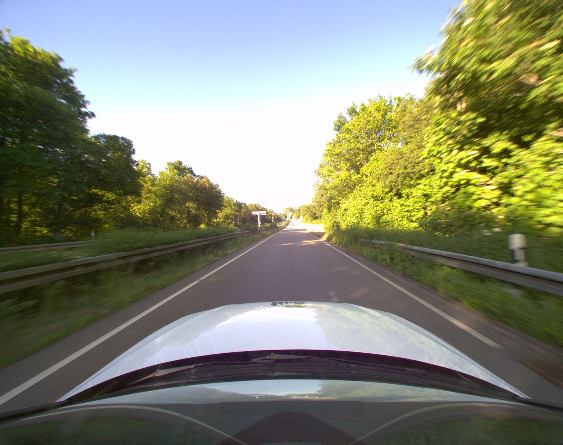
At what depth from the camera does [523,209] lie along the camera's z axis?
4766 millimetres

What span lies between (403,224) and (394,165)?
10.2 ft

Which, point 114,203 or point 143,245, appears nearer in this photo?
point 143,245

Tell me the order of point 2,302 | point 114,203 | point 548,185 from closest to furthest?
point 2,302, point 548,185, point 114,203

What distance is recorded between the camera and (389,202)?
1290cm

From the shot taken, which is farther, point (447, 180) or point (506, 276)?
point (447, 180)

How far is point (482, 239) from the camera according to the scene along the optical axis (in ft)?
15.0

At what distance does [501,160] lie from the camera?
6.01 metres

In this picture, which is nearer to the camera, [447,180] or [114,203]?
[447,180]

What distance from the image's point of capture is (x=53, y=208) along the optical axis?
51.2 feet

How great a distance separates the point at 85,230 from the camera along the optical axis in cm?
1630

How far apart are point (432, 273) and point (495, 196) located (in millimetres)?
3653

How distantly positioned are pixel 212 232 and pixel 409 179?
10.3 m

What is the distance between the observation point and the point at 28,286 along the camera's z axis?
3.30m

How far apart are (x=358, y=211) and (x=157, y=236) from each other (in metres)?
13.3

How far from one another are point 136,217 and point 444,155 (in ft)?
81.8

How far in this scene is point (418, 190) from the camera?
9955 mm

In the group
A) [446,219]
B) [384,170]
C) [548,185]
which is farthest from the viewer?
[384,170]

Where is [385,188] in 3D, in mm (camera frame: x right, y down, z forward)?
(5770, -1890, 12183)

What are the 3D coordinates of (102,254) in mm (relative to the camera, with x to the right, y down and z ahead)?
(-4095, 744, 4718)

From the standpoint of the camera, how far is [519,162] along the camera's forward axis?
4918mm

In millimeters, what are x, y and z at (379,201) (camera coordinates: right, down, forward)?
(6120, -1261, 13658)

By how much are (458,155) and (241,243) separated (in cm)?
1222
